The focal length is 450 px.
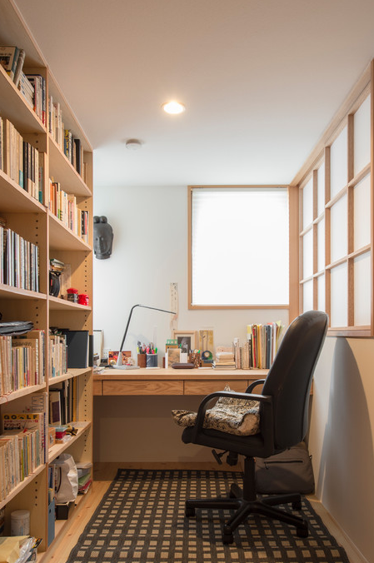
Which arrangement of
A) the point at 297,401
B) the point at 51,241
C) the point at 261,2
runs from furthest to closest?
1. the point at 51,241
2. the point at 297,401
3. the point at 261,2

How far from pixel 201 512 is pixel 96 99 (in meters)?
2.30

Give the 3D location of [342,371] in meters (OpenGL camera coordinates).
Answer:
(0.82, -0.48, -2.30)

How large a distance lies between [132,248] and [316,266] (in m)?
1.46

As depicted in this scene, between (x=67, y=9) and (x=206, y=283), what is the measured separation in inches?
85.9

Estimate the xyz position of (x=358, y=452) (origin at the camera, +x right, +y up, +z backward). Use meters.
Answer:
(0.81, -0.81, -2.03)

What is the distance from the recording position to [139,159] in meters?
3.20

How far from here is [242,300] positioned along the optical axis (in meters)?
3.61

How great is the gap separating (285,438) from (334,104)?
1744mm

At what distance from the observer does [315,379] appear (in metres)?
2.85

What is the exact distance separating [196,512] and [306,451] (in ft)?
2.72

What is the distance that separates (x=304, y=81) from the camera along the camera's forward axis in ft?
7.37

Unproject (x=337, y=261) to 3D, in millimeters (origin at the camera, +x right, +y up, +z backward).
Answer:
(847, 103, -2522)

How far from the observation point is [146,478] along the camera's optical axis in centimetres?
305

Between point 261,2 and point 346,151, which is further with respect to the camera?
point 346,151

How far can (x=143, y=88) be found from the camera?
7.65 ft

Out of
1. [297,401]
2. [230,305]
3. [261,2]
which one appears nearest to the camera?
[261,2]

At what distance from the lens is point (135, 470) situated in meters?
3.24

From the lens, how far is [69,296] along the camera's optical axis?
2.71 meters

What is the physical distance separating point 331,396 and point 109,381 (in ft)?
4.56

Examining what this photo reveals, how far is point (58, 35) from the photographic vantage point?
76.8 inches

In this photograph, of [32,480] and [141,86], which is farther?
[141,86]

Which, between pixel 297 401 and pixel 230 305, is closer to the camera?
pixel 297 401
